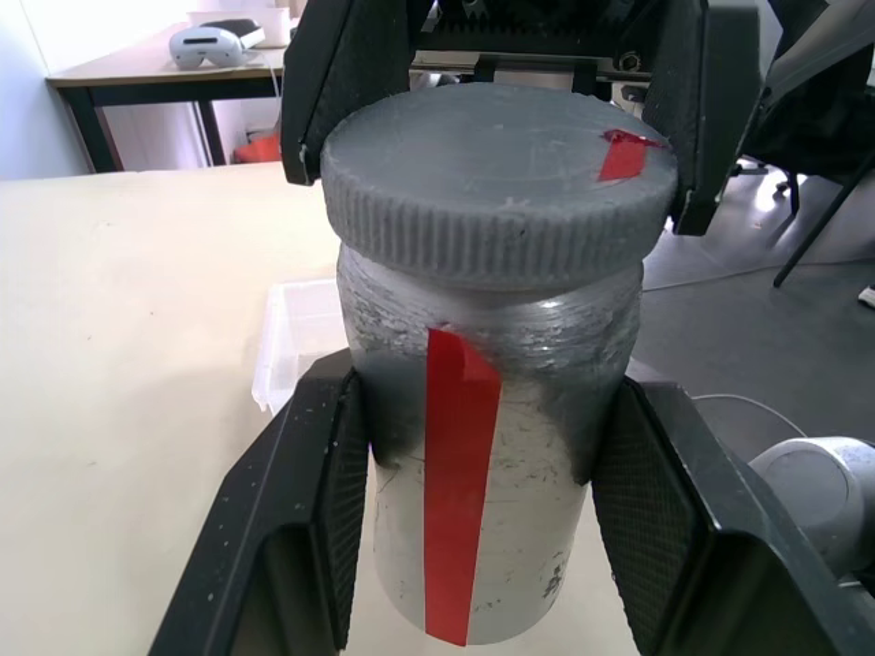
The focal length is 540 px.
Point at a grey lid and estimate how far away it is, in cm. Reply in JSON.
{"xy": [466, 185], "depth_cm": 6.1}
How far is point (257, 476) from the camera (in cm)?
6.5
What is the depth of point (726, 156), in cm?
6.6
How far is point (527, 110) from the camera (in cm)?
8.0
